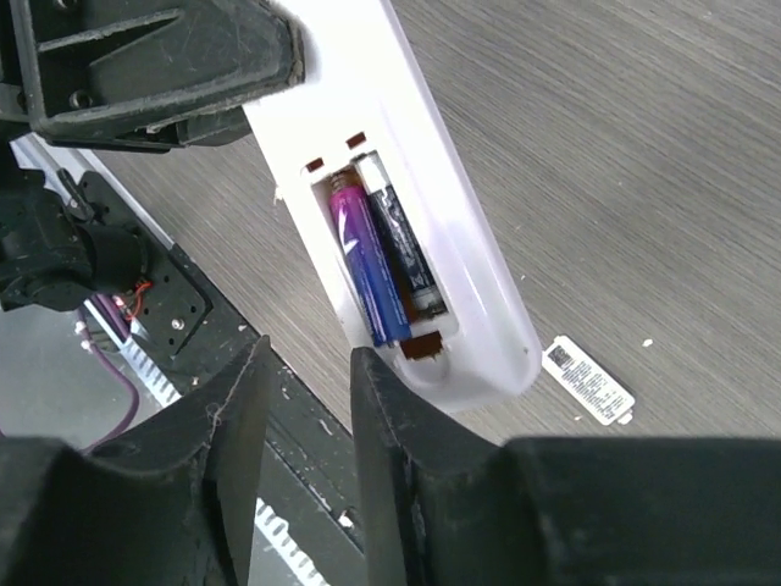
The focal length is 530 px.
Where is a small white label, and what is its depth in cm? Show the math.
Position in the image: (569, 365)
Endpoints: (575, 398), (602, 369)
Span in the image = sqrt((602 - 575)^2 + (398 - 369)^2) = 40 px
Actual span ≈ 2.4 cm
Depth = focal length * actual span / span in the image = 530 * 2.4 / 40 = 31.8 cm
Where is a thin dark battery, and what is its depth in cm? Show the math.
Position in the image: (386, 208)
Endpoints: (362, 158), (433, 314)
Span in the image = sqrt((433 - 362)^2 + (314 - 158)^2) = 171 px
Actual span ≈ 4.5 cm
Depth = focal length * actual span / span in the image = 530 * 4.5 / 171 = 13.9 cm
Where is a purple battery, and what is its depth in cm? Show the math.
Position in the image: (353, 220)
Endpoints: (342, 187), (394, 341)
Span in the image = sqrt((394 - 342)^2 + (341 - 187)^2) = 163 px
Actual span ≈ 4.3 cm
Depth = focal length * actual span / span in the image = 530 * 4.3 / 163 = 14.0 cm
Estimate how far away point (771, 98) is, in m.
0.279
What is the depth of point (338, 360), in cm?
41.0
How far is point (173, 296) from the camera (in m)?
0.475
